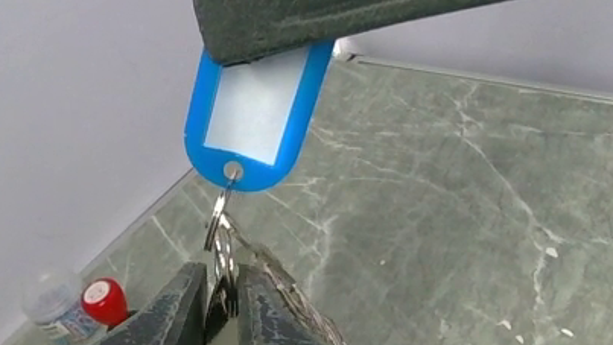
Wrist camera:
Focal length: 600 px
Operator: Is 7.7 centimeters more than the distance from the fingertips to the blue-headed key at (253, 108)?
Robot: Yes
